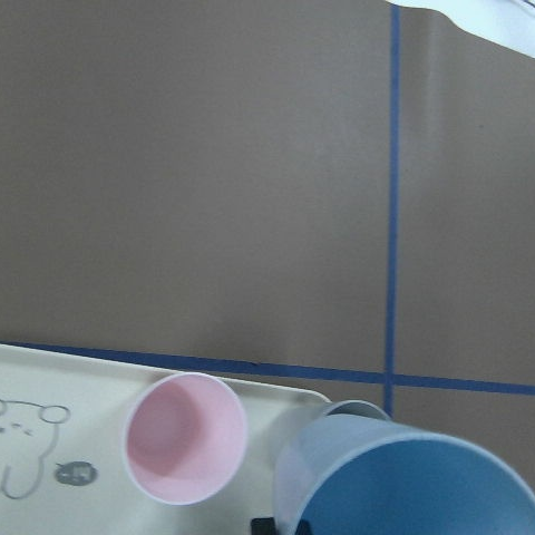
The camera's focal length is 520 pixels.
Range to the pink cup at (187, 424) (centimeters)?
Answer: It's roughly 40.1 cm from the lens.
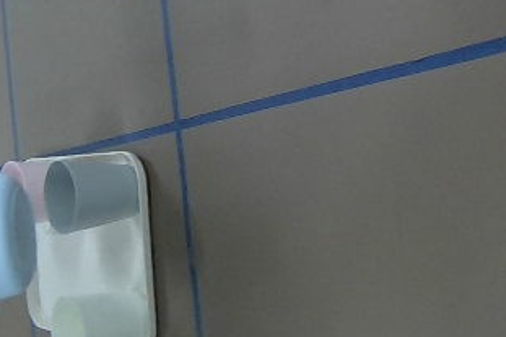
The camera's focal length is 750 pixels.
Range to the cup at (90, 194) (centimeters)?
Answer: It's roughly 74.5 cm from the lens.
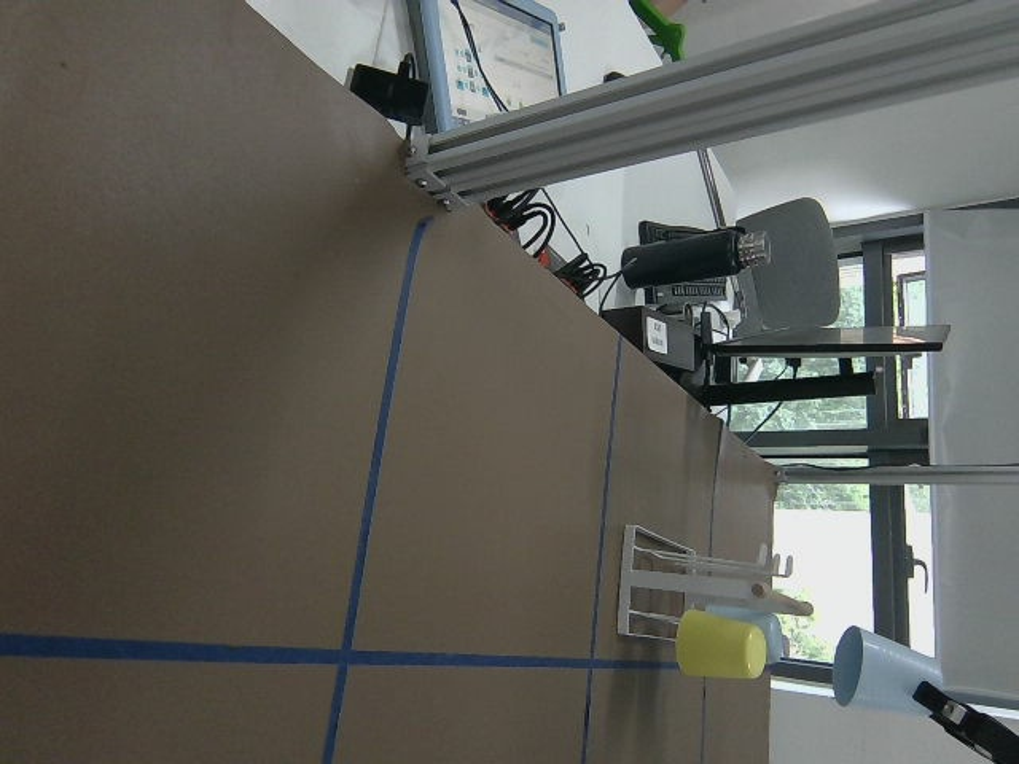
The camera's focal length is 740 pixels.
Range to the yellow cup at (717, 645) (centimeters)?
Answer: It's roughly 84.0 cm from the lens.
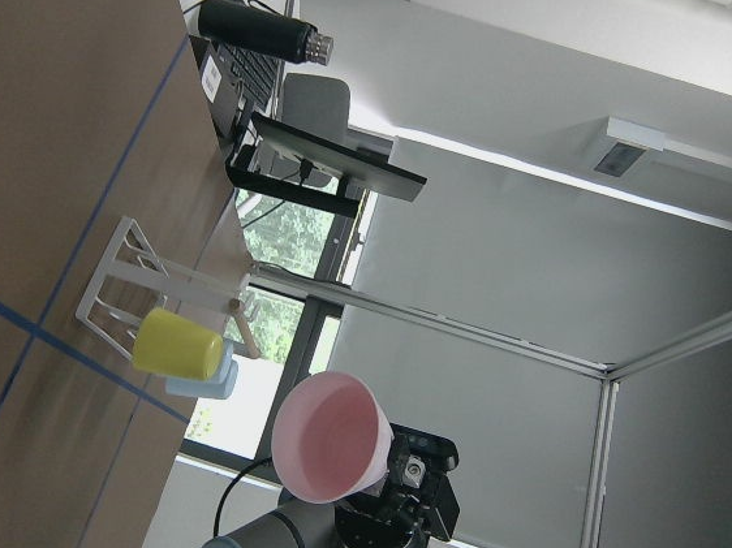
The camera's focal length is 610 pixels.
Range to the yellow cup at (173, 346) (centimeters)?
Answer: It's roughly 68.1 cm from the lens.
